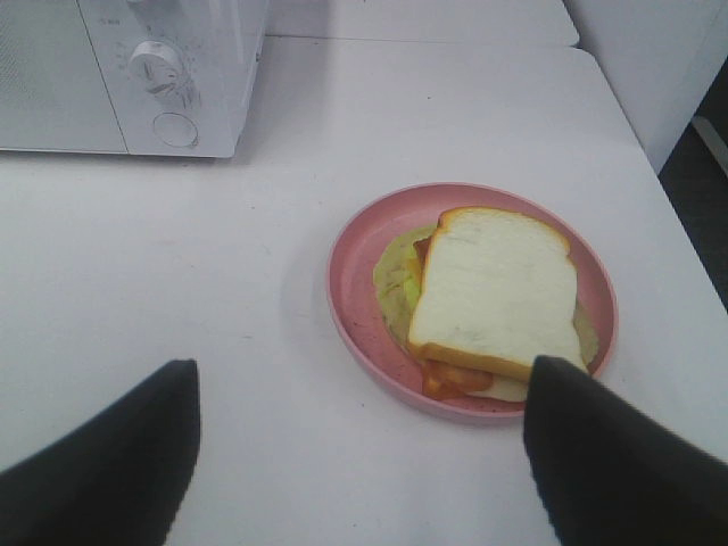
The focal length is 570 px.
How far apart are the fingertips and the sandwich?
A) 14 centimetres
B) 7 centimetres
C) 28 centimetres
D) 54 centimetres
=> C
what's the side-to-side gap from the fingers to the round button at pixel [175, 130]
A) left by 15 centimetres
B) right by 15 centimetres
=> A
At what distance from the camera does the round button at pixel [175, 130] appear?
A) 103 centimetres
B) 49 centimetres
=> B
